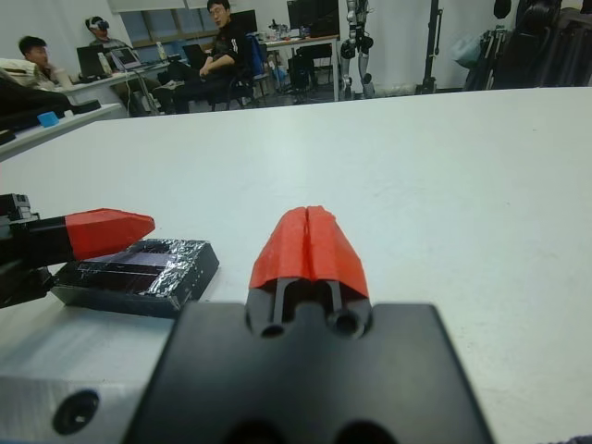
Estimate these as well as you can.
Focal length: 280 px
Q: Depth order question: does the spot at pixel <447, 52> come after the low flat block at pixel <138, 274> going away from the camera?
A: yes
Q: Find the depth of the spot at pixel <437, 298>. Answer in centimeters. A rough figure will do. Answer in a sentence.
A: The spot at pixel <437, 298> is at a depth of 18 cm.
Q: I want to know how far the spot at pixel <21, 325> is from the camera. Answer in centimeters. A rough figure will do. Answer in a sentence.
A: Measured from the camera, the spot at pixel <21, 325> is 20 cm away.
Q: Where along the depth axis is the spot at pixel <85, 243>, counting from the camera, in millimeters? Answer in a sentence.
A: The spot at pixel <85, 243> lies at roughly 179 mm from the camera.
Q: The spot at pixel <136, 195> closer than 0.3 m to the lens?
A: no
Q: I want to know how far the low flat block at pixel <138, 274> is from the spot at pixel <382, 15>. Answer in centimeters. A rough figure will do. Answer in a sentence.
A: Taking depth into account, the low flat block at pixel <138, 274> and the spot at pixel <382, 15> are 323 cm apart.
